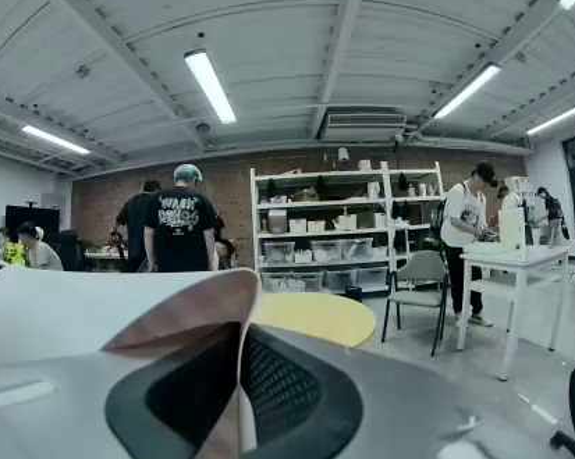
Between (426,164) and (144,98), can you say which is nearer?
(144,98)

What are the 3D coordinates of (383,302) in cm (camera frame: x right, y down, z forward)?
(135.4, 100.4, 283.2)

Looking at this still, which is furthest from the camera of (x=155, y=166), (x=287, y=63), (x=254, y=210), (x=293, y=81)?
(x=155, y=166)

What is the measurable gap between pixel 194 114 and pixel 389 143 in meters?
3.38

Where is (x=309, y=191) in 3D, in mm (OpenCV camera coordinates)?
(329, -549, 3044)

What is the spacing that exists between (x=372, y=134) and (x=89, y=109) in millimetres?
4377

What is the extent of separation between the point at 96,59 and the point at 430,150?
5327mm

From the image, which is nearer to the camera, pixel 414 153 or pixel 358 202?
pixel 358 202

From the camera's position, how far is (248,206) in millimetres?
3610

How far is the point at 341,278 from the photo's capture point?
294.4 centimetres

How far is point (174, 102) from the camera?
2.26 meters

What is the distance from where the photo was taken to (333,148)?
3653 mm

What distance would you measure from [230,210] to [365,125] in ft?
8.57

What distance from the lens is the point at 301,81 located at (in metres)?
2.33

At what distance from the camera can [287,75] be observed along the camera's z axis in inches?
86.00

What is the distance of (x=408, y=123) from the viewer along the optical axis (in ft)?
11.05

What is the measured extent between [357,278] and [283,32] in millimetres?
3061

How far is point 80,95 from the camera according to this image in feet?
5.02

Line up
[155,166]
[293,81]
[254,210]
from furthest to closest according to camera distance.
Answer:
[155,166] → [254,210] → [293,81]

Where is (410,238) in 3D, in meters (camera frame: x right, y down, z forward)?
(1.937, 0.149, 3.214)

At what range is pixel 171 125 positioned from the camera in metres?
2.87

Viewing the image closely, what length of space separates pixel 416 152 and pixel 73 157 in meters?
6.94

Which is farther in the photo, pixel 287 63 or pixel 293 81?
pixel 293 81
